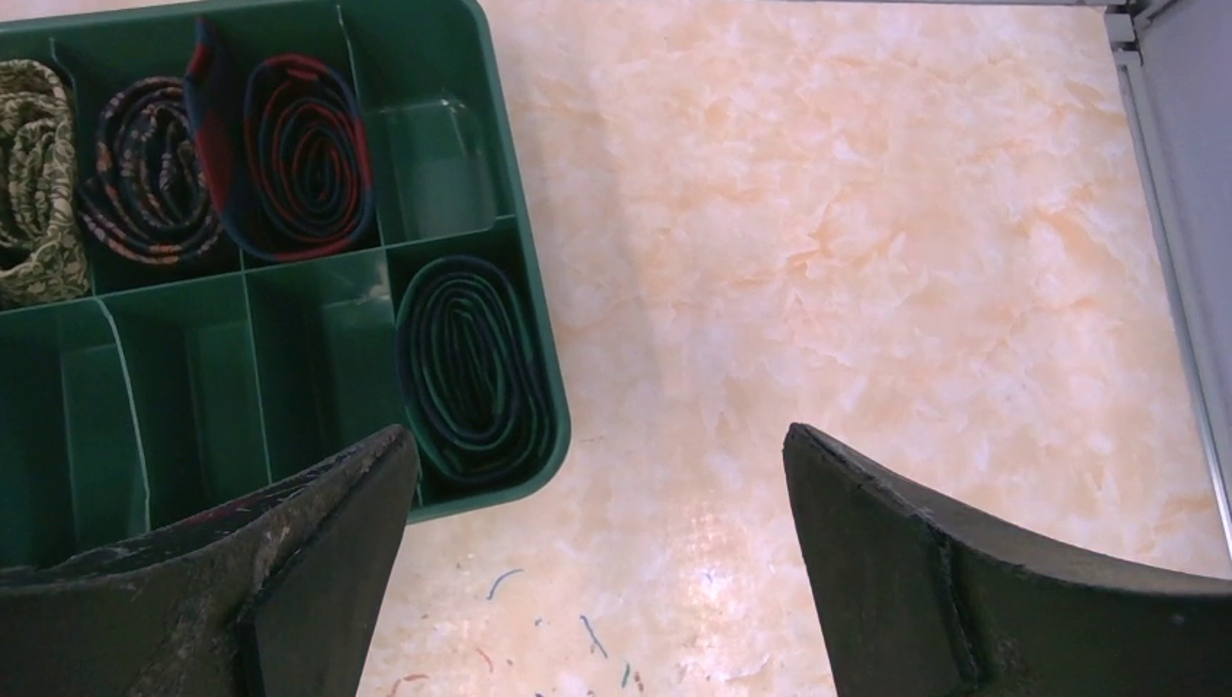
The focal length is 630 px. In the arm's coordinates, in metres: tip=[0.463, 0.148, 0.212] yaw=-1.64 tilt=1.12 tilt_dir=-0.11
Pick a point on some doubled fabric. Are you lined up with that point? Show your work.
Doubled fabric: pixel (44, 276)
Spot straight below the gripper: (575, 478)
Offset right in the image ≈ -0.225 m
Offset up in the image ≈ 0.075 m
Image right, in the arm's axes = (cos(yaw), sin(yaw)) = (cos(-1.64), sin(-1.64)) = (-0.069, -0.998)
Image up, in the arm's axes = (-sin(yaw), cos(yaw)) = (0.998, -0.069)
Move = offset right × image right + offset up × image up = -0.225 × (-0.069, -0.998) + 0.075 × (0.998, -0.069) = (0.090, 0.219) m
New position = tip + move = (0.463, 0.148) + (0.090, 0.219) = (0.553, 0.367) m
Distance to move = √(0.090² + 0.219²) = 0.237 m
Lined up (within 0.02 m)? 0.237 ≥ 0.02, so no
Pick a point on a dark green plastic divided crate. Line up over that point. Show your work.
Dark green plastic divided crate: pixel (164, 340)
Spot straight below the gripper: (575, 478)
Offset right in the image ≈ -0.206 m
Offset up in the image ≈ 0.062 m
Image right, in the arm's axes = (cos(yaw), sin(yaw)) = (cos(-1.64), sin(-1.64)) = (-0.069, -0.998)
Image up, in the arm's axes = (-sin(yaw), cos(yaw)) = (0.998, -0.069)
Move = offset right × image right + offset up × image up = -0.206 × (-0.069, -0.998) + 0.062 × (0.998, -0.069) = (0.076, 0.201) m
New position = tip + move = (0.463, 0.148) + (0.076, 0.201) = (0.539, 0.349) m
Distance to move = √(0.076² + 0.201²) = 0.215 m
Lined up already (within 0.02 m)? 0.215 ≥ 0.02, so no
